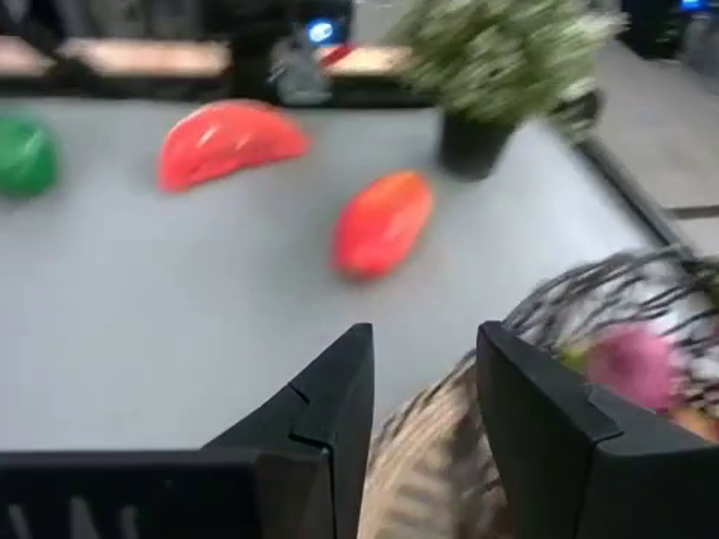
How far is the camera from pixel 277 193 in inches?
17.82

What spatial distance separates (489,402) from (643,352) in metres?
0.16

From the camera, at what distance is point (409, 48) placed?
0.40 m

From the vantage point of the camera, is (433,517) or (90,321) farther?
(90,321)

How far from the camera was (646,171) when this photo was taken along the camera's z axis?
2002 millimetres

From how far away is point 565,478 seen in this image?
2.52 inches

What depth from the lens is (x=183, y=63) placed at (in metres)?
0.60

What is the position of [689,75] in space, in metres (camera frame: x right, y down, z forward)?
(1.965, -1.154, 2.738)

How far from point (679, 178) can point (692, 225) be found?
311 mm

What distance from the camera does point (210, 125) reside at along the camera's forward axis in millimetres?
462

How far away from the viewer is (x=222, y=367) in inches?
12.93

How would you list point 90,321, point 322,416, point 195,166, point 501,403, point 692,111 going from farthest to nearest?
point 692,111 → point 195,166 → point 90,321 → point 501,403 → point 322,416

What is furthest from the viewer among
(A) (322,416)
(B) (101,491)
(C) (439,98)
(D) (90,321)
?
(C) (439,98)

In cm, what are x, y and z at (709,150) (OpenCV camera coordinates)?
(164.5, -56.0, 216.4)

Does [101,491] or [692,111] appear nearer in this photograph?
[101,491]

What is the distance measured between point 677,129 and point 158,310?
2.67 metres

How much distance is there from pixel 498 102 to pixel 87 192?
0.35 meters

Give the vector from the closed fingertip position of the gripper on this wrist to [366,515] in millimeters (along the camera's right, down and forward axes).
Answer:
(-13, 117, 159)

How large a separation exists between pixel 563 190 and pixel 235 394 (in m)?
0.38

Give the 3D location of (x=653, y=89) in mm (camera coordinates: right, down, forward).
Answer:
(1630, -999, 2566)

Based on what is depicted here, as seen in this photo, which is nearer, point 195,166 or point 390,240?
point 390,240

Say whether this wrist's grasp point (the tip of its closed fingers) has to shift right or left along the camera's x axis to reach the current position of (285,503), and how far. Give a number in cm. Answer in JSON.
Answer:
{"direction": "left", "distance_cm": 2.4}

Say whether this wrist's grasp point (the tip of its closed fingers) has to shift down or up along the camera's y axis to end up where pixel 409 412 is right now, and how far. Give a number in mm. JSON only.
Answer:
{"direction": "down", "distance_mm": 74}

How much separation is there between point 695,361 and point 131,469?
409 millimetres

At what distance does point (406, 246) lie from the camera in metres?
0.38

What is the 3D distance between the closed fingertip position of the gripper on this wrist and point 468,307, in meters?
0.28

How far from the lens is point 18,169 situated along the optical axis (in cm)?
39.2
